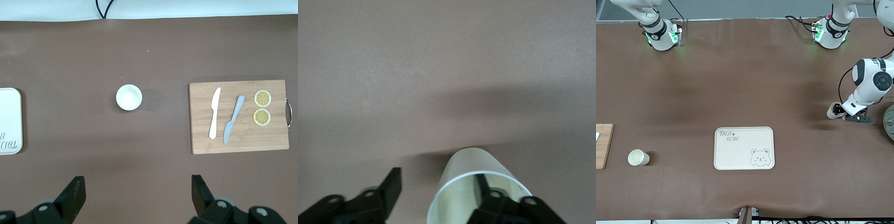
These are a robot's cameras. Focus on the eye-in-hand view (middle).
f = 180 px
From where the picture was taken, pixel <349, 151> is about 20.2cm away.
Seen from the camera, the cup at <472, 163> lies at a depth of 14.1cm.
From where the picture was taken, pixel <446, 52> is about 18.5cm away.
Pixel <444, 103> has a depth from the camera of 19.2cm.
The cup at <472, 163> and pixel <425, 55> sit about 11.7cm from each other.
In camera coordinates, pixel <576, 145> has a depth of 19.4cm.
Pixel <425, 55> lies at roughly 18.6cm from the camera.
The actual distance between pixel <334, 151> and pixel <446, 52> is close to 16.5cm.
